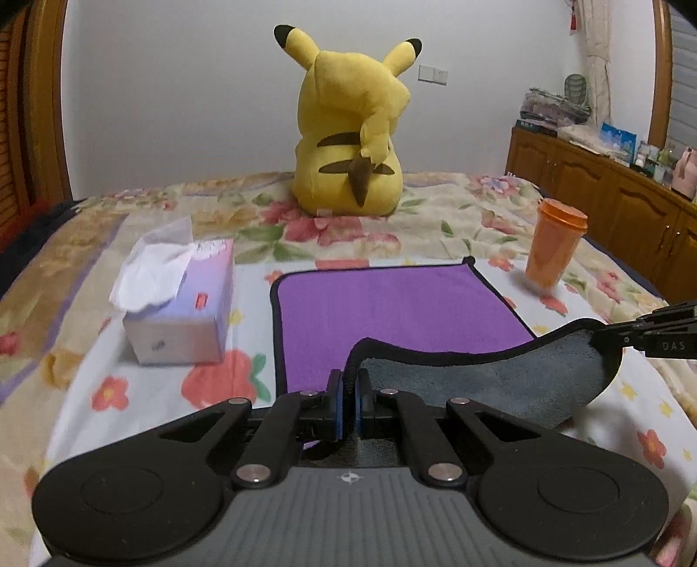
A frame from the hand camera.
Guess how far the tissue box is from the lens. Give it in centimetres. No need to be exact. 25 cm
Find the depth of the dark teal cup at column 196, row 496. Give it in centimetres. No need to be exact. I can't tell, because I don't see any dark teal cup.
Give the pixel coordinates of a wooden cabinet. column 610, row 204
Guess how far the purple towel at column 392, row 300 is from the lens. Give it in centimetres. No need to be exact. 39 cm
